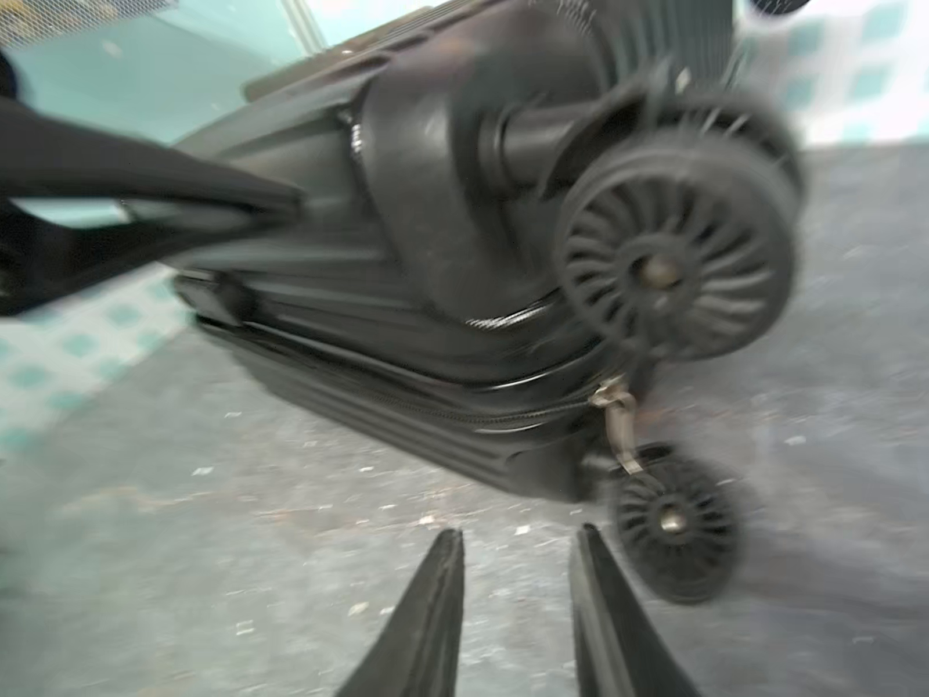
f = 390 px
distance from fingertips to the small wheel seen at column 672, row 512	12.0 cm
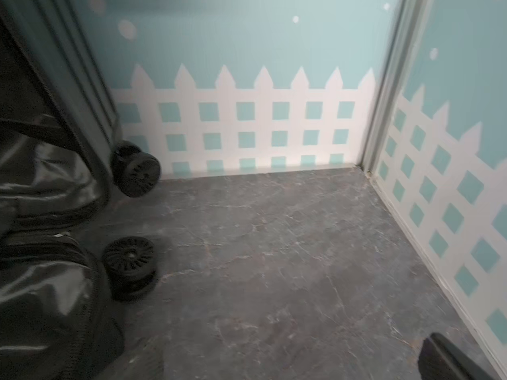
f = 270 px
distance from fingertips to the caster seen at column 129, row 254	27.7 cm
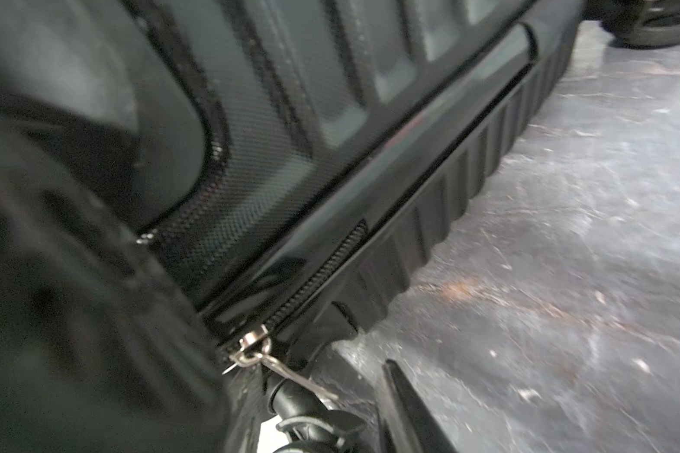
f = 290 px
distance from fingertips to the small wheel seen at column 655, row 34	32.7 cm
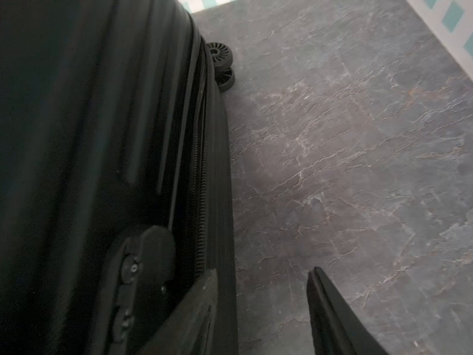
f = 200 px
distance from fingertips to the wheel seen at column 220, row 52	32.9 cm
